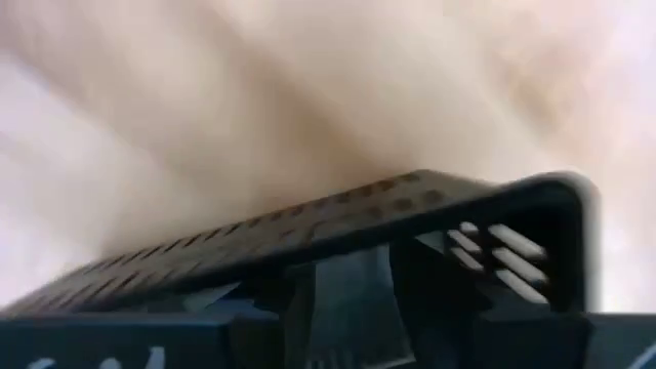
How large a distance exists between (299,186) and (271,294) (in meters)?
0.048

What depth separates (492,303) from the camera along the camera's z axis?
61 millimetres

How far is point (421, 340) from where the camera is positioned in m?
0.082

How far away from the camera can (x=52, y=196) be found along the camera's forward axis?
10.8 cm

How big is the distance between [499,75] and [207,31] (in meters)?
0.083

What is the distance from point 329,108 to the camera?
9.8 centimetres

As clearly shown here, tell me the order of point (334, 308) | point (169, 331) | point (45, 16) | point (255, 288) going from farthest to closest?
point (334, 308)
point (45, 16)
point (255, 288)
point (169, 331)

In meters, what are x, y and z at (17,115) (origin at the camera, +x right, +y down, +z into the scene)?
(-0.092, -0.021, 0.098)

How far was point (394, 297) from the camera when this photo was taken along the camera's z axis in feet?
0.395

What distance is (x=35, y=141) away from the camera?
10.1 centimetres

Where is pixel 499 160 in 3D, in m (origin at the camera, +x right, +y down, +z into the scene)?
(0.055, -0.008, 0.106)

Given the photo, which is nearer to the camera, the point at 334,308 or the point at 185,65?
the point at 185,65

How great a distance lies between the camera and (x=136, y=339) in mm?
35

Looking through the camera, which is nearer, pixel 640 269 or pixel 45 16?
pixel 45 16

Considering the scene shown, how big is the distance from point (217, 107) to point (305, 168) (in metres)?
0.032

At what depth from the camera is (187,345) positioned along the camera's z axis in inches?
1.40
